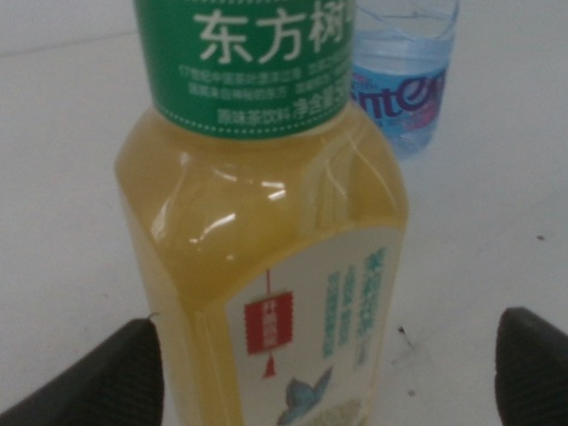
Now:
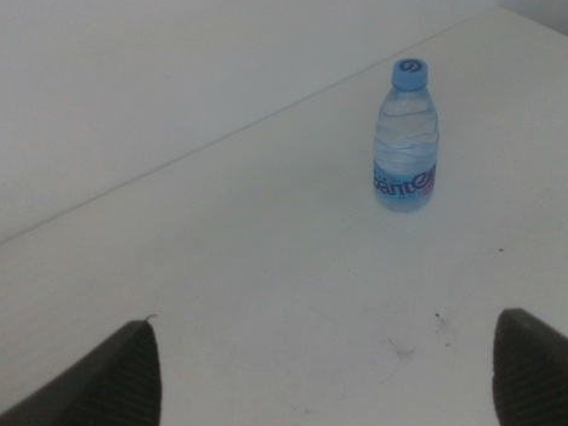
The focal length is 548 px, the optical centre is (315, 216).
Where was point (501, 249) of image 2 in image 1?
[543, 236]
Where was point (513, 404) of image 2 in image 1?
on the gripper
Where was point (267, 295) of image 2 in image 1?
[93, 245]
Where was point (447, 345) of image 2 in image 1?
[410, 393]
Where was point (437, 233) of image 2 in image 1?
[429, 195]
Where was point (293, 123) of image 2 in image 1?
hidden
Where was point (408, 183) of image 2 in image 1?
[390, 94]
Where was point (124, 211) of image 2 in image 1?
out of view
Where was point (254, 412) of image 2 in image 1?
out of view
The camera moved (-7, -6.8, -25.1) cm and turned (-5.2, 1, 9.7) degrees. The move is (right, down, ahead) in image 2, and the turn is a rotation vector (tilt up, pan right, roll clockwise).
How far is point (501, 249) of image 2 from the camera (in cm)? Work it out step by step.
In image 1: (543, 236)
Lens distortion: small
Corrected for the turn = (543, 236) rotated by (5.2, -1, -9.7) degrees = (529, 149)
Disparity in y = 149 - 249 = -100 px
Pixels from centre = 149 - 216 = -67 px
Depth = (focal length · move down - pixels from centre · move ahead) / disparity = (548 · (-6.8) - (-67) · (-25.1)) / (-100) = (-3726.4 - 1681.7) / (-100) = -5408.1 / (-100) = 54.1 cm
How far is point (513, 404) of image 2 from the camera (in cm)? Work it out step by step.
In image 1: it moves with the camera, so can't triangulate
Estimated depth ≈ 10.9 cm
